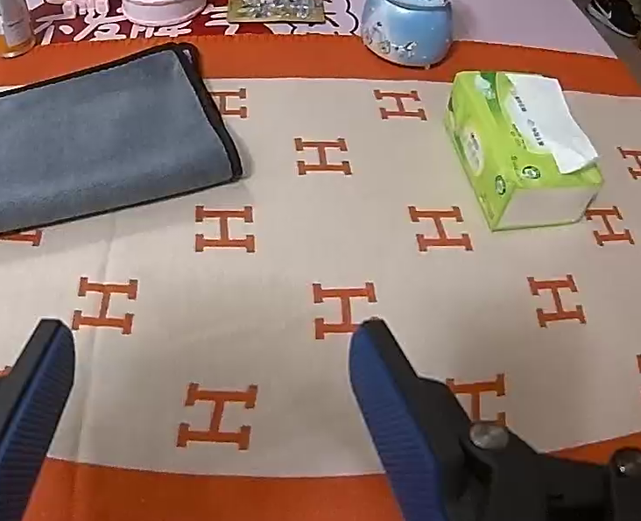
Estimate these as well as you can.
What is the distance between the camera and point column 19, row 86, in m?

Approximately 0.491 m.

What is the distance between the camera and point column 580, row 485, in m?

Approximately 0.085 m.

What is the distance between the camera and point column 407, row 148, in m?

Approximately 0.484 m.

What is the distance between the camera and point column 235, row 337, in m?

Approximately 0.369 m.

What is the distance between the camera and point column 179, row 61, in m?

Approximately 0.486 m.

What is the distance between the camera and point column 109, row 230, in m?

Approximately 0.405 m.

